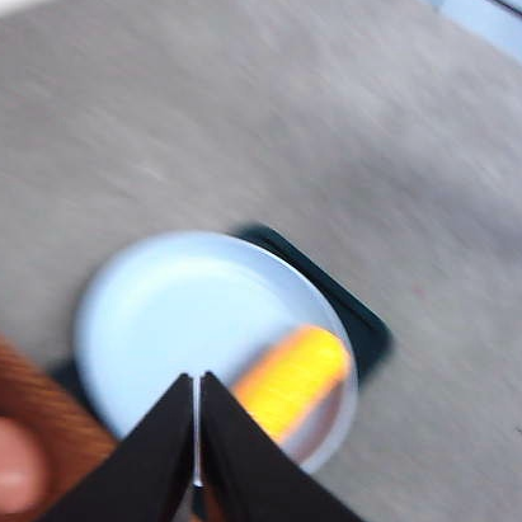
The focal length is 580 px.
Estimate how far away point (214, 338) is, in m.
0.454
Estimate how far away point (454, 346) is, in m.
0.495
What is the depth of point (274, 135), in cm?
61.9
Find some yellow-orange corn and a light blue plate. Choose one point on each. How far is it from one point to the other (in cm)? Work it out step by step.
Yellow-orange corn: pixel (307, 363), depth ≈ 40.7 cm
Light blue plate: pixel (194, 302), depth ≈ 46.9 cm
Gap across the image ≈ 8.8 cm
Depth gap = 46.9 − 40.7 = 6.2 cm
Distance = √(gap across the image² + depth gap²) = √(8.8² + 6.2²) = 10.8 cm
